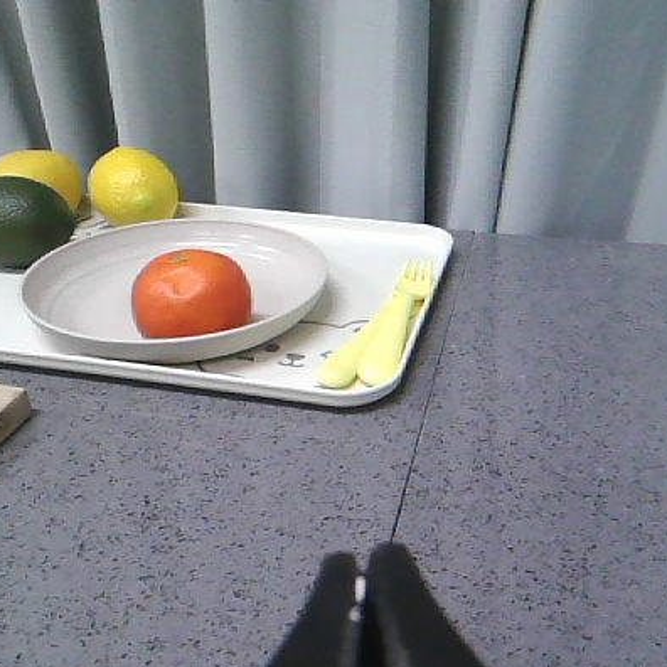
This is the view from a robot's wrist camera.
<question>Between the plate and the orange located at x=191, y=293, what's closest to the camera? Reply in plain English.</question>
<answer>The orange is closest.</answer>
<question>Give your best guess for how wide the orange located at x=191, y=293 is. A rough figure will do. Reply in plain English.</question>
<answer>Best guess: 7 centimeters.</answer>
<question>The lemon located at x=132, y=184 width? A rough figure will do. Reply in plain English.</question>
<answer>Just about 6 centimeters.</answer>
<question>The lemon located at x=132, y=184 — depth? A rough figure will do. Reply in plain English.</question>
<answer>The lemon located at x=132, y=184 sits about 64 centimeters away.</answer>
